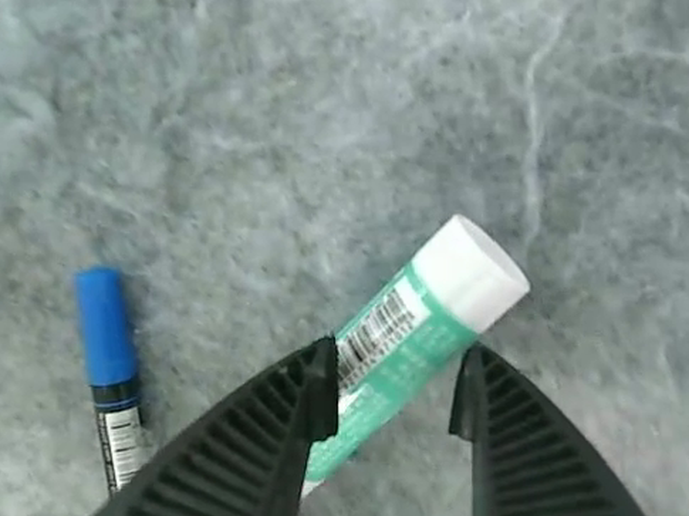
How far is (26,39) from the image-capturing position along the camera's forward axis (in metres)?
0.151

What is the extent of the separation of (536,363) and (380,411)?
36mm

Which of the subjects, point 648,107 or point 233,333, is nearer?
point 648,107

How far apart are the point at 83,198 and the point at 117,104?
0.024m

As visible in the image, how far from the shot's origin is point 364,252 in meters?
0.141

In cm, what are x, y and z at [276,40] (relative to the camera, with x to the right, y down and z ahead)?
(-1.4, -4.5, 13.6)

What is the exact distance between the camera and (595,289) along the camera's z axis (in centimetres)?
13.1

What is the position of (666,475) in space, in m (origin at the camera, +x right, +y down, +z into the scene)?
(0.070, 0.047, 0.134)

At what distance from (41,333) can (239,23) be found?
0.092 m

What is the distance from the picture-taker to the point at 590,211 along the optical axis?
0.128 m

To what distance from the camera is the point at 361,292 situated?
0.144 meters

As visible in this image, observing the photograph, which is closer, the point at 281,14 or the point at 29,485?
the point at 281,14

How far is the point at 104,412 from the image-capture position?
6.29 inches

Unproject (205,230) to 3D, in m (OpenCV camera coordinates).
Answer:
(-0.032, -0.006, 0.150)

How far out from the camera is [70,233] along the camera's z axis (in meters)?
0.159

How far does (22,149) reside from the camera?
6.22 inches

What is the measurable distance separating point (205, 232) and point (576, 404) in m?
0.092

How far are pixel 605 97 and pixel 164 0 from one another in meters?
0.094

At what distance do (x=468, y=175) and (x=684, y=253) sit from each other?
1.82 inches

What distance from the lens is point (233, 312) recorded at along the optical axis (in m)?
0.153
